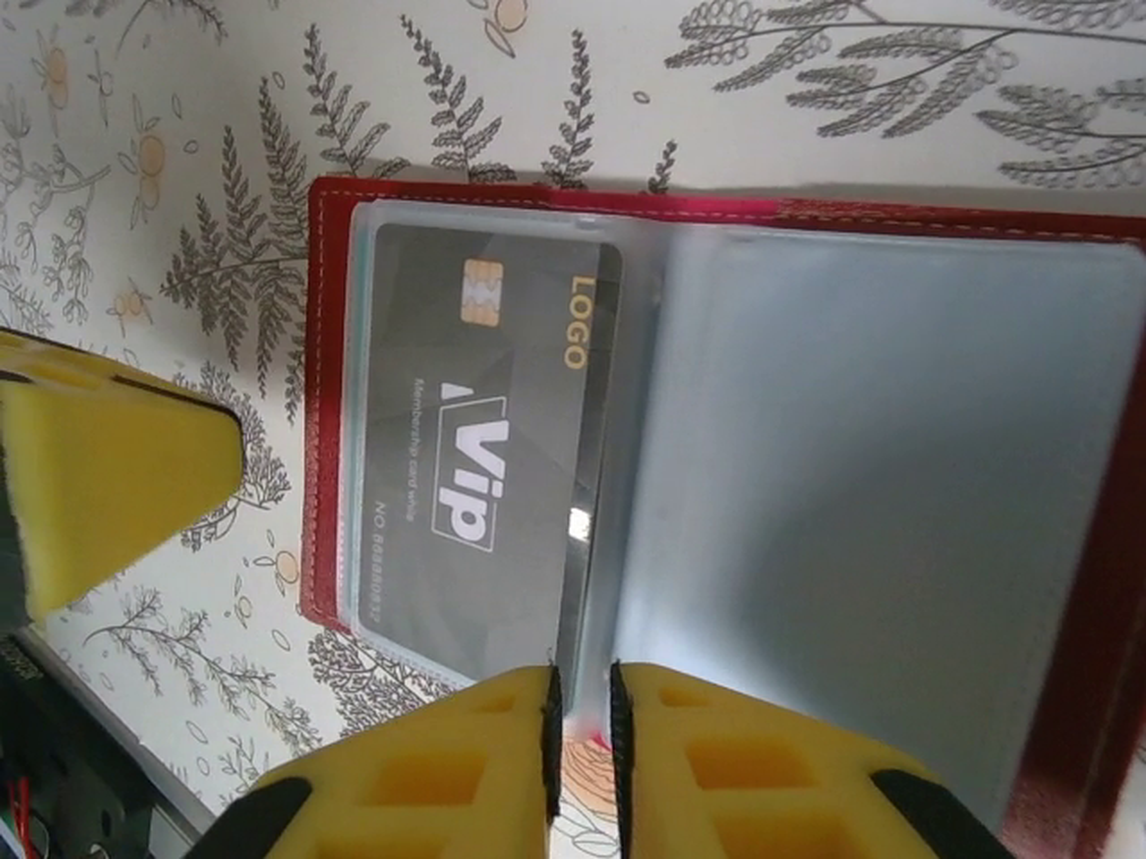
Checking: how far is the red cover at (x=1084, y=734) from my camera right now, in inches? 3.8 in
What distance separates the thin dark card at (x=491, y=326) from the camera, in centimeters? 12.6 cm
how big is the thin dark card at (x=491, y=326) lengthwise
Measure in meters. 0.087 m
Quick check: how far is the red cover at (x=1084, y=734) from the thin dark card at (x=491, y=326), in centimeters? 10.9 cm
